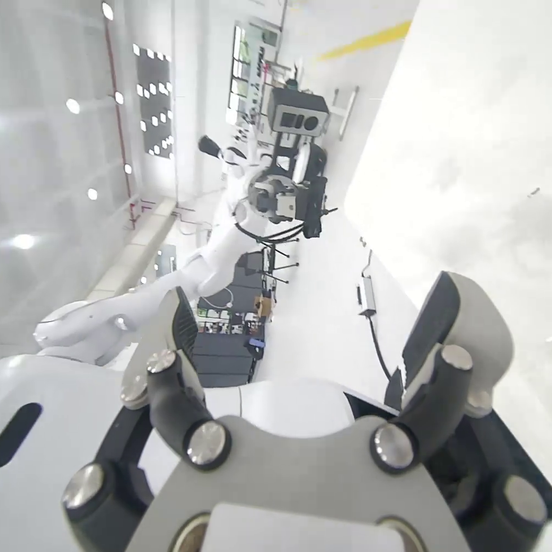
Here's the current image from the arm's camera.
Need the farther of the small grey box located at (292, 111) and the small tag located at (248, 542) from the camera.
the small grey box
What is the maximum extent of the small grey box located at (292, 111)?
7.2 cm
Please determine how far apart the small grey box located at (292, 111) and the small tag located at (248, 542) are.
32.7 cm
